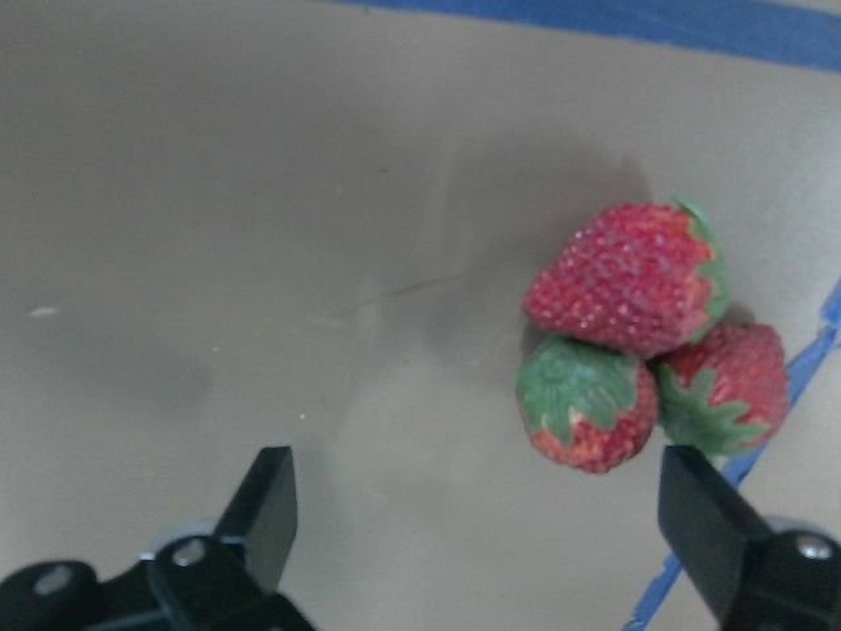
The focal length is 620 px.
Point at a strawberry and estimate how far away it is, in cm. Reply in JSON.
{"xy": [635, 285], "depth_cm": 11.8}
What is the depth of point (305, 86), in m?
0.111
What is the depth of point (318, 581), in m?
0.200
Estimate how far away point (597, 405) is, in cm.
12.7
